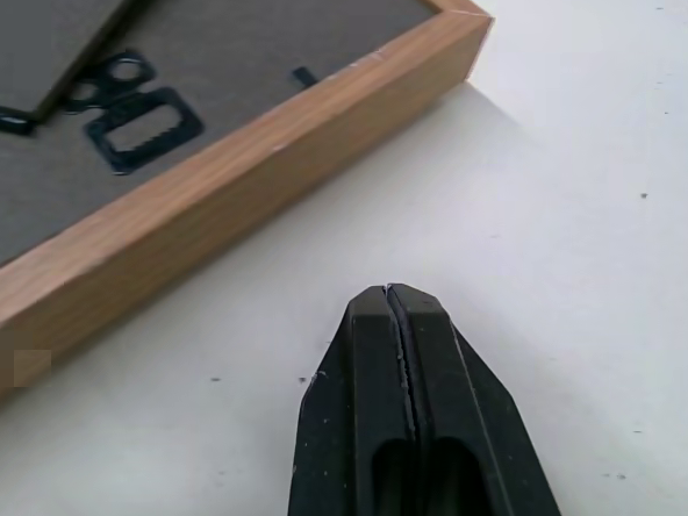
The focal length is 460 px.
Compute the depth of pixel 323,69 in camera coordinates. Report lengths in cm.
11.4 cm
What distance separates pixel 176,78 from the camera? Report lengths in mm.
114 mm
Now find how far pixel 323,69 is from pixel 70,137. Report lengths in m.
0.062 m
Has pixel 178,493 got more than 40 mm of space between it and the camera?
Yep
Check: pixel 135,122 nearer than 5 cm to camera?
Nope
